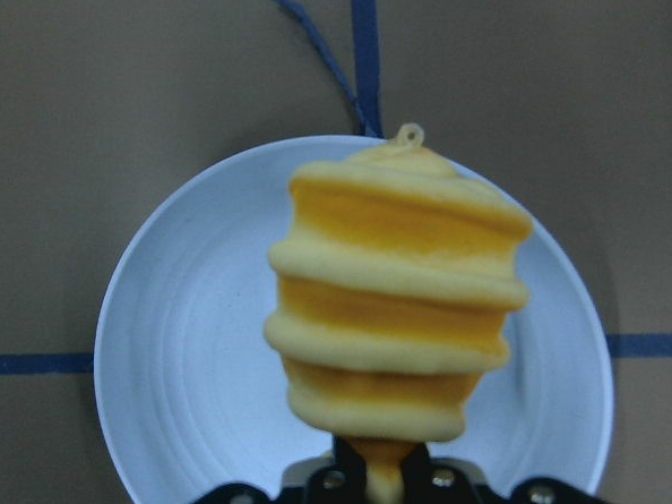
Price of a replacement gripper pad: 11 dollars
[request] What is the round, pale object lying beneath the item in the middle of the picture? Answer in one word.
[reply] Plate
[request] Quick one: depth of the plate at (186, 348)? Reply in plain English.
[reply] In this image, the depth of the plate at (186, 348) is roughly 23.1 centimeters.
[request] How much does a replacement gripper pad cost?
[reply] 11 dollars
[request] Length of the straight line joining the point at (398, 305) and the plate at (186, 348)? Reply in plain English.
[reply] The Euclidean distance from the point at (398, 305) to the plate at (186, 348) measures 14.0 centimeters.
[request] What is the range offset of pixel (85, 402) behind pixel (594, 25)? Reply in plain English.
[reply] Pixel (85, 402) is more remote from the camera than pixel (594, 25) by 5.8 centimeters.
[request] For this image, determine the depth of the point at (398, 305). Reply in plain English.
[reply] The point at (398, 305) has a depth from the camera of 12.0 centimeters.
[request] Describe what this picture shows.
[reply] A dark gripper holds a yellow and orange ridged, swirl-shaped object above a pale round plate on a grey-brown surface marked with blue lines.
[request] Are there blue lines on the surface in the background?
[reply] Yes, there are.
